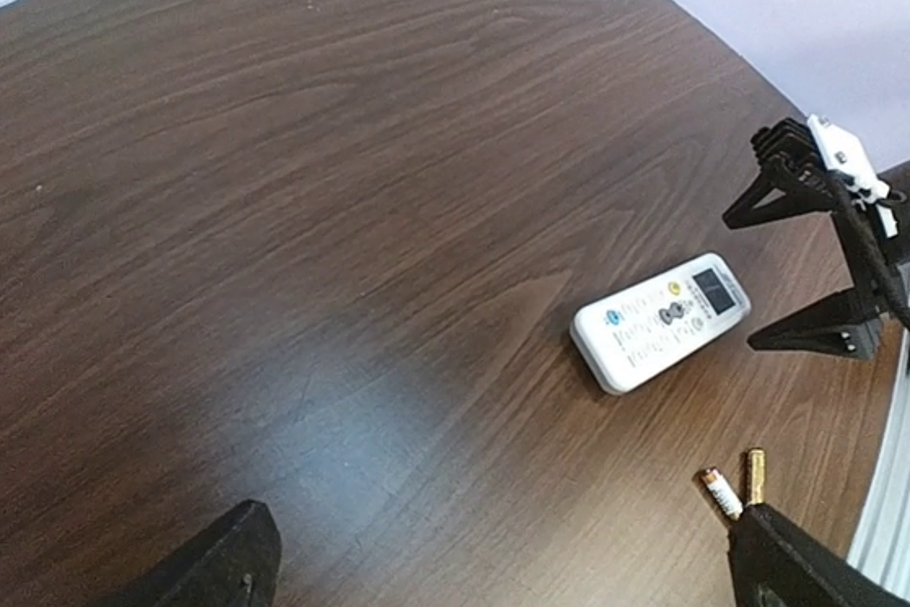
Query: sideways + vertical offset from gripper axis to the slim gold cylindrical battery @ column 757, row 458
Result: right: 5.9 inches, then down: 5.3 inches
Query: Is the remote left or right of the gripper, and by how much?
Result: right: 2.7 inches
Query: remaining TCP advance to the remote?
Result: 7.0 inches
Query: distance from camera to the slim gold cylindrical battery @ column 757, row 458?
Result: 11.1 inches
